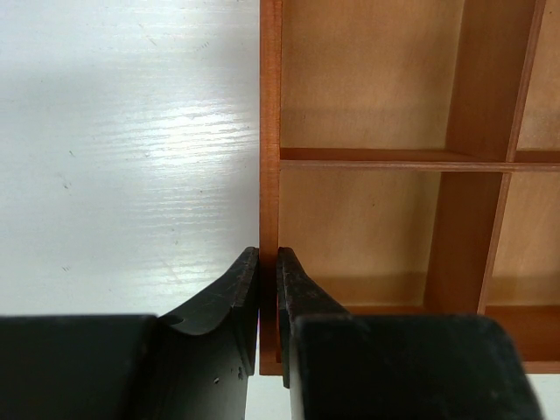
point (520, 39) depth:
12.4 cm
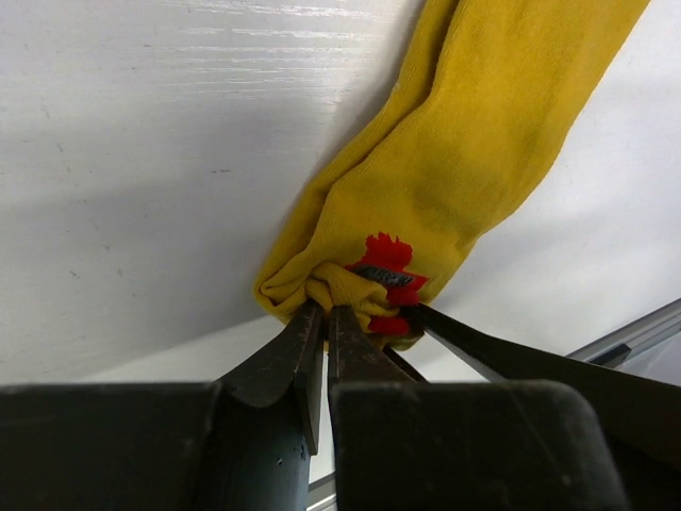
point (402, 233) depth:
13.7 cm
